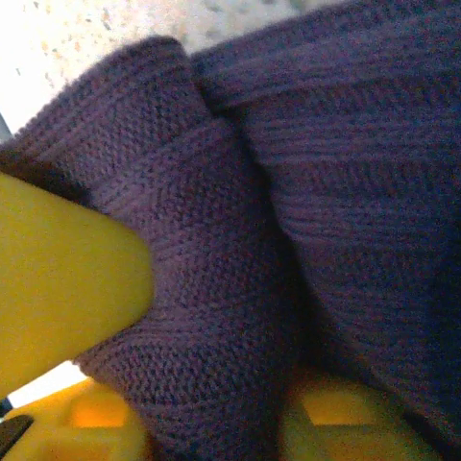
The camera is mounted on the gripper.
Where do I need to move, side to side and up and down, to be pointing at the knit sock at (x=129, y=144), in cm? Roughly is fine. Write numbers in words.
Left one centimetre; up six centimetres
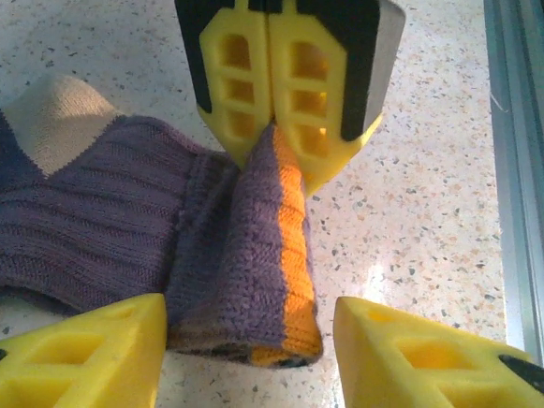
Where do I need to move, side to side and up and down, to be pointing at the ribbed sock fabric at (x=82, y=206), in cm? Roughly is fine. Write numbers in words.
Left six centimetres; up one centimetre
